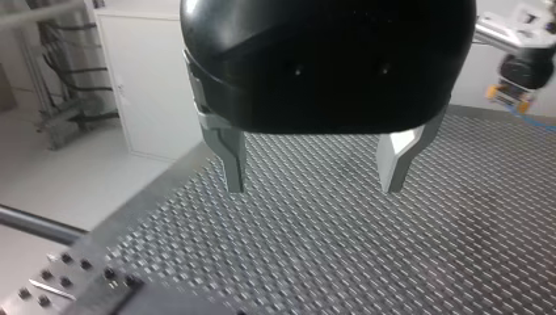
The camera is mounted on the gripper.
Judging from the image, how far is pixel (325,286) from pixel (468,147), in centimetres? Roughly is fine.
Looks like 43 centimetres.
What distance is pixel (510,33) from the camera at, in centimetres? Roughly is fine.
Looks like 50 centimetres.
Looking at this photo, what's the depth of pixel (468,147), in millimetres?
Somewhere near 723 millimetres.
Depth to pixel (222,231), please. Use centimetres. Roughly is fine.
Roughly 53 centimetres from the viewpoint.
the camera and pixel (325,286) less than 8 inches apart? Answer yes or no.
no
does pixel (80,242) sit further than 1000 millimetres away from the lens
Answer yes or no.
no
